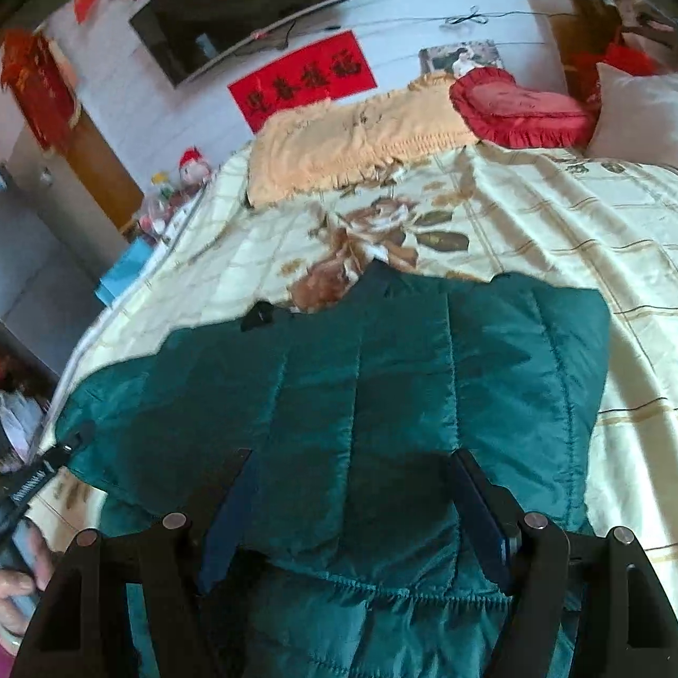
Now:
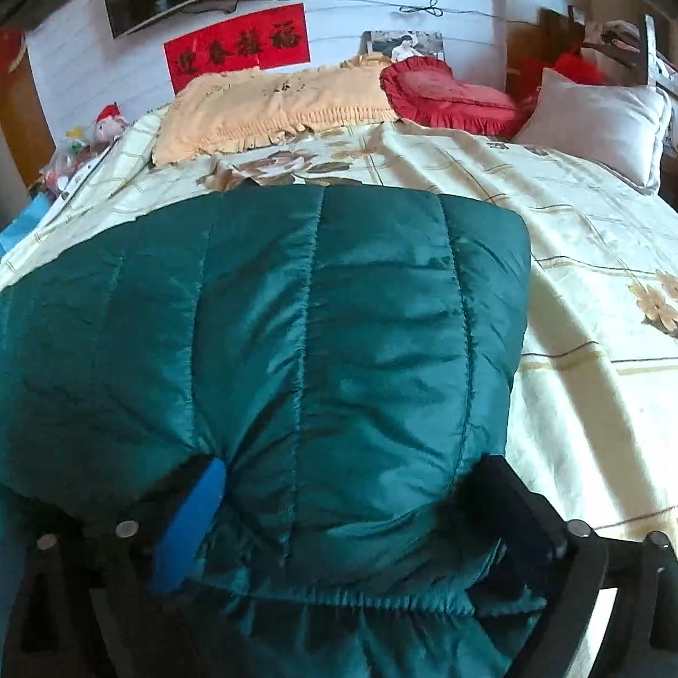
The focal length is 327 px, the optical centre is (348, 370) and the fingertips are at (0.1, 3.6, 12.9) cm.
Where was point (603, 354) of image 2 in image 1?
[668, 408]
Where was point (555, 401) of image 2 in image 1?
[628, 449]
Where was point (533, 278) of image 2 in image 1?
[614, 339]
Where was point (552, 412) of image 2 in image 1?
[625, 458]
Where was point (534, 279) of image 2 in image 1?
[615, 340]
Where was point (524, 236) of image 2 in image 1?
[603, 311]
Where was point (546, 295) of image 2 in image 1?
[626, 354]
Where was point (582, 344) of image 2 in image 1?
[652, 400]
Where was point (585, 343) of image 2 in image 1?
[654, 399]
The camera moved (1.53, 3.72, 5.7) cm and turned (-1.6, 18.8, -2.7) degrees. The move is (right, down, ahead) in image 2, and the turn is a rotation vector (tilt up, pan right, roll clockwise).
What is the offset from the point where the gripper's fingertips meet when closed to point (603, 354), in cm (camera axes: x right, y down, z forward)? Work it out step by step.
Match in image 1: (668, 408)
Lens distortion: too large to triangulate
Estimated depth ≈ 13.9 cm
Right of the camera ≈ 14.0 cm
Down from the camera ≈ -0.9 cm
Offset = (right, down, depth) - fingertips = (14.0, -0.9, 13.9) - (0.1, 3.6, 12.9) = (13.9, -4.5, 1.0) cm
Would the fingertips close on that exact spot? no
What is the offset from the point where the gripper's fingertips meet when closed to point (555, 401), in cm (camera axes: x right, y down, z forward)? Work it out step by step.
Match in image 1: (628, 449)
Lens distortion: too large to triangulate
Estimated depth ≈ 14.1 cm
Right of the camera ≈ 10.5 cm
Down from the camera ≈ 1.6 cm
Offset = (right, down, depth) - fingertips = (10.5, 1.6, 14.1) - (0.1, 3.6, 12.9) = (10.4, -2.0, 1.2) cm
Would the fingertips close on that exact spot? no
